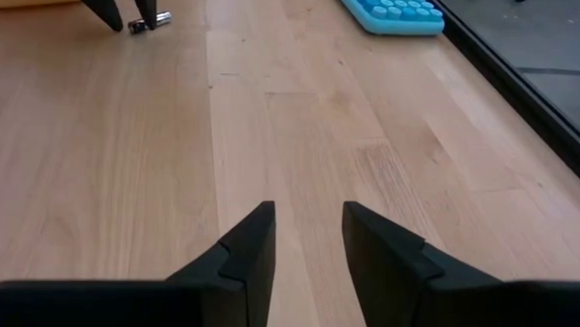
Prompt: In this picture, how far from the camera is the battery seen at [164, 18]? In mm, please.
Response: The depth is 316 mm.

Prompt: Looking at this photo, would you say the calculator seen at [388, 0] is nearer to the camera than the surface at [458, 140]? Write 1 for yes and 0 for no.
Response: 0

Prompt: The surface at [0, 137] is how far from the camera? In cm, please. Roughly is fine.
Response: Close to 20 cm.

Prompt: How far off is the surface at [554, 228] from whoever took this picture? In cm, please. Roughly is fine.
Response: Somewhere near 24 cm.

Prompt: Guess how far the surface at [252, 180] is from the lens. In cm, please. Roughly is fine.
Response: I'd estimate 21 cm.

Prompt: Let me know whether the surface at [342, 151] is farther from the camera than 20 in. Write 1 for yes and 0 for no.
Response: 0

